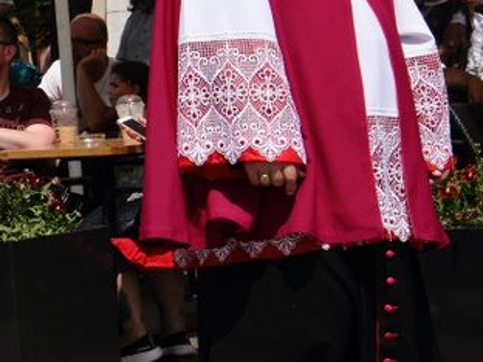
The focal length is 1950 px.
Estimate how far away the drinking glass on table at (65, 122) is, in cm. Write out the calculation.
Edges: (62, 99), (65, 145)
Physical size ≈ 19.8 cm
Size in pixels = √((65 - 62)² + (145 - 99)²) = 46 px
Depth = focal length × physical size / size in pixels = 1950 × 19.8 / 46 = 839.3 cm
